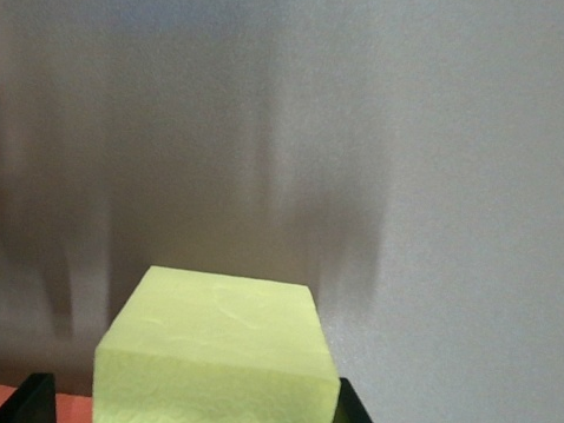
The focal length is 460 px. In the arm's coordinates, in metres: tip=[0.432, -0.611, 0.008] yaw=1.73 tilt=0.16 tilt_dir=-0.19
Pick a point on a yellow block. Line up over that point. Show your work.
Yellow block: pixel (210, 400)
Going straight down, the gripper lands at: (190, 400)
Offset right in the picture ≈ 0.011 m
Offset up in the picture ≈ 0.032 m
Picture right, in the arm's axes = (cos(yaw), sin(yaw)) = (cos(1.73), sin(1.73)) = (-0.159, 0.987)
Picture up, in the arm's axes = (-sin(yaw), cos(yaw)) = (-0.987, -0.159)
Move = offset right × picture right + offset up × picture up = 0.011 × (-0.159, 0.987) + 0.032 × (-0.987, -0.159) = (-0.033, 0.006) m
Goal = tip + move = (0.432, -0.611) + (-0.033, 0.006) = (0.399, -0.605) m
Length of the move = √((-0.033)² + 0.006²) = 0.034 m
Lined up before moving (within 0.02 m)? 0.034 ≥ 0.02, so no
